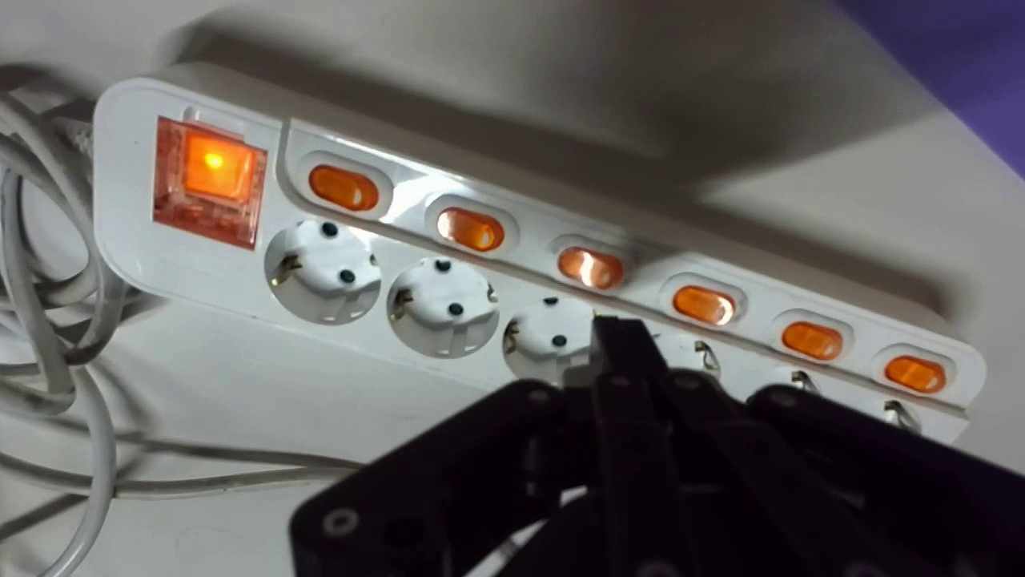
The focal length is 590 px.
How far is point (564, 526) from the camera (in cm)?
8.8
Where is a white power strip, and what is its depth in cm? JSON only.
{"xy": [204, 257], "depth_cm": 19.6}
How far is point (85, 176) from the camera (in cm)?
20.0
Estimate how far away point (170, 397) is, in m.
0.273
